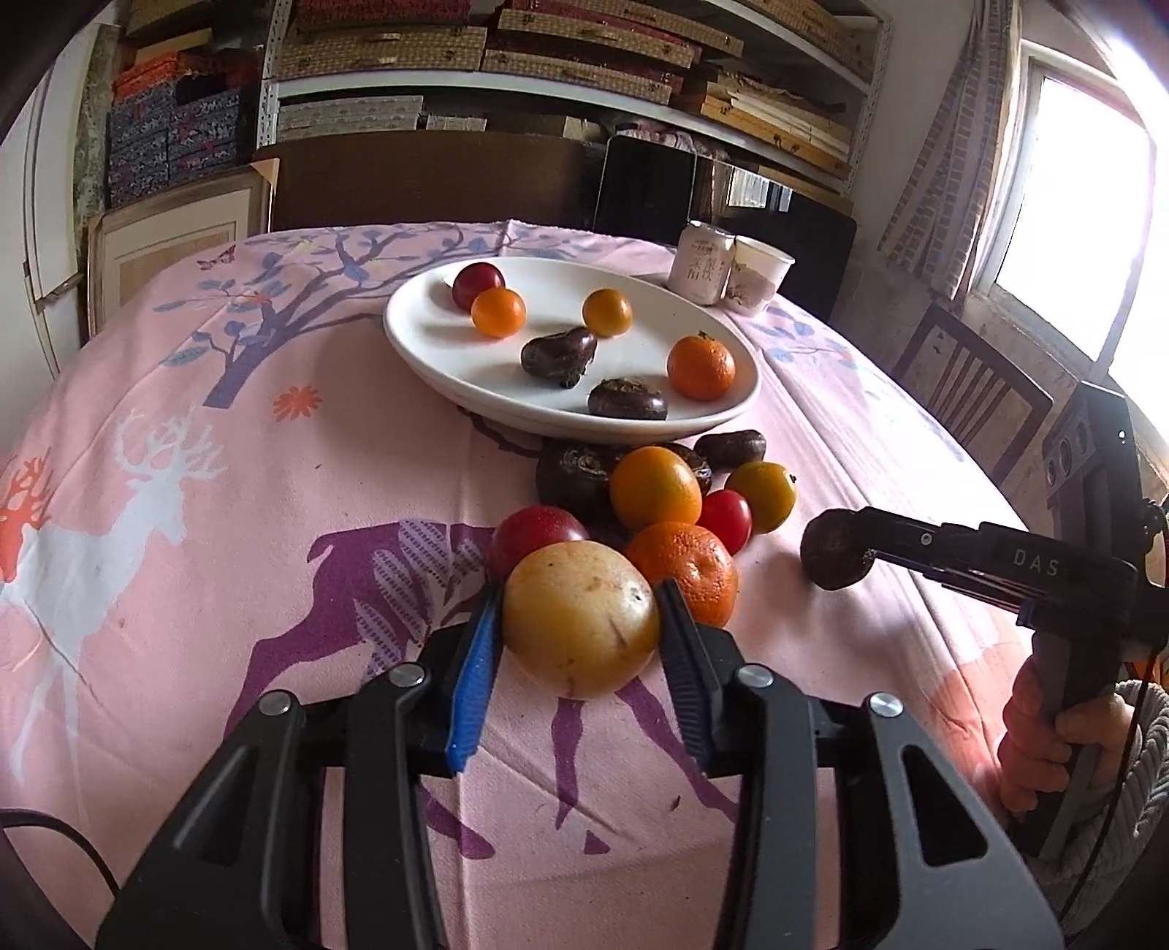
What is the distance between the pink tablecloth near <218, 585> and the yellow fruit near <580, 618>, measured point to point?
About 15 cm.
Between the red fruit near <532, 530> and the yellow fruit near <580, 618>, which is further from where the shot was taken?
The red fruit.
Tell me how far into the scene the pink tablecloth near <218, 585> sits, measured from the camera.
About 14 cm.
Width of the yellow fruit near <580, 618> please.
About 4 cm.
